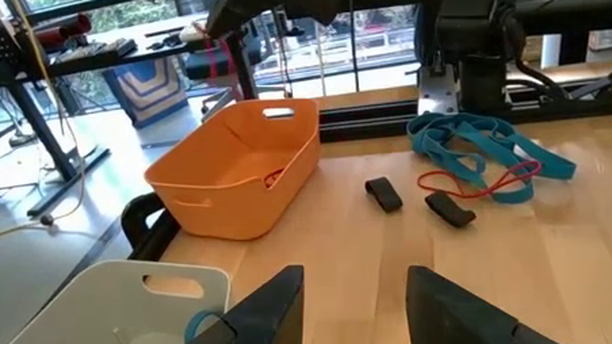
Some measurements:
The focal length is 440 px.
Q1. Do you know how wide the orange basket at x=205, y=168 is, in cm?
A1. The real-world width of the orange basket at x=205, y=168 is close to 21.3 cm.

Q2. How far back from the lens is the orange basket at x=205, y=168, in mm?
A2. The depth of the orange basket at x=205, y=168 is 548 mm.

